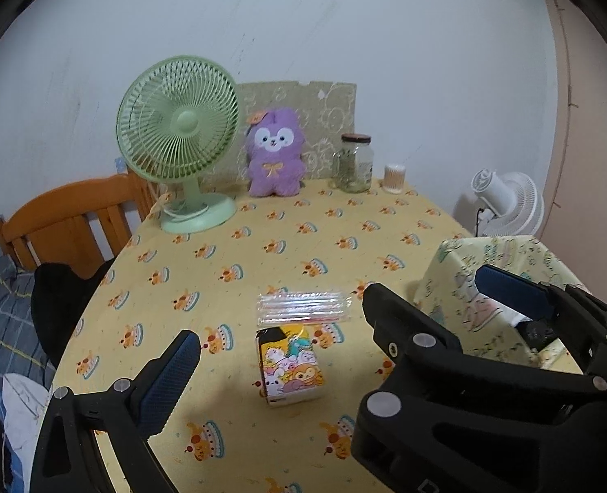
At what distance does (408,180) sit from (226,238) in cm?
59.5

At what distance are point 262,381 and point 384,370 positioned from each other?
116 millimetres

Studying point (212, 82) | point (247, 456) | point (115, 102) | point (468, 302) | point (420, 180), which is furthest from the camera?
point (420, 180)

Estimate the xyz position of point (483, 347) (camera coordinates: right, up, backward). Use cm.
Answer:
(14.7, -7.9, -15.3)

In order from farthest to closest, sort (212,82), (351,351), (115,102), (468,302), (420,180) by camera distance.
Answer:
1. (420,180)
2. (115,102)
3. (212,82)
4. (351,351)
5. (468,302)

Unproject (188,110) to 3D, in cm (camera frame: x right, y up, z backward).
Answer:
(-17.1, 20.7, -30.9)

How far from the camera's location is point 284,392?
0.578 feet

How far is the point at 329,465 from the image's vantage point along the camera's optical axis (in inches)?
5.46

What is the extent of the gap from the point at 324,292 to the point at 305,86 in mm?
527

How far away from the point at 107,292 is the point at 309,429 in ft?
1.148

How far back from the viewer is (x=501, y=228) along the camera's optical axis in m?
0.627

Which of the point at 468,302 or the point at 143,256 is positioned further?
the point at 143,256

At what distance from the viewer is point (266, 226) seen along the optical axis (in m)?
0.463

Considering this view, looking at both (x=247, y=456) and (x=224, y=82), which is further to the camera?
(x=224, y=82)

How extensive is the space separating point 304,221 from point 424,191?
515 mm

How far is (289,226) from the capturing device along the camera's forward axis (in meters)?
0.458

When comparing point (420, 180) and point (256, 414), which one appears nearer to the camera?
point (256, 414)

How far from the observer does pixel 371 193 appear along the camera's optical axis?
23.89 inches

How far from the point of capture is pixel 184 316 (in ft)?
0.897

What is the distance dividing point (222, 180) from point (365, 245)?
0.443 meters

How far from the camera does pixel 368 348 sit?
23.9cm

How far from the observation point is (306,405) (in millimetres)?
188

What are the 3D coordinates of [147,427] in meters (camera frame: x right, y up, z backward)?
(-0.053, -0.060, -0.056)
